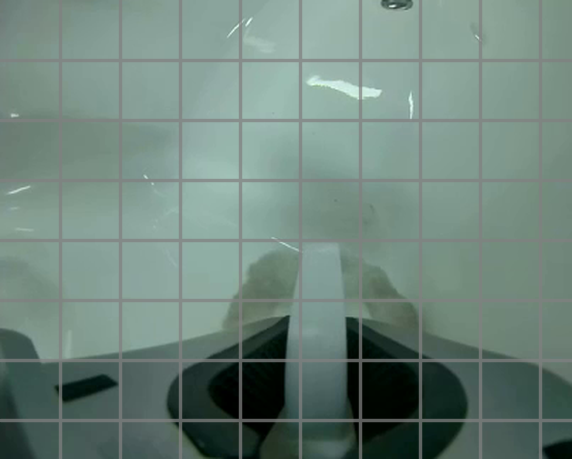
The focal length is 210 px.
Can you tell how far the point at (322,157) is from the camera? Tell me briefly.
Looks like 28.2 cm.

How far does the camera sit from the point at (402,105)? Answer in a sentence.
The depth is 24.3 cm.

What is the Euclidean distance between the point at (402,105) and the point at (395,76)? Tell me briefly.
Around 6.1 cm.

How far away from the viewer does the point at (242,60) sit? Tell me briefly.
About 38.2 cm.

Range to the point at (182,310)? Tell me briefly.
About 34.3 cm from the camera.

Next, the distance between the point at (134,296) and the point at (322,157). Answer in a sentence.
It's about 42.3 cm.

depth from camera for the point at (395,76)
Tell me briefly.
25.2 cm, roughly.

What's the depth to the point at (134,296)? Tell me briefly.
37.7 cm or so.

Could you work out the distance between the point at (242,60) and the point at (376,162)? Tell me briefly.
Approximately 37.1 cm.

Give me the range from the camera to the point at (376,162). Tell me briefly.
Roughly 25.1 cm.

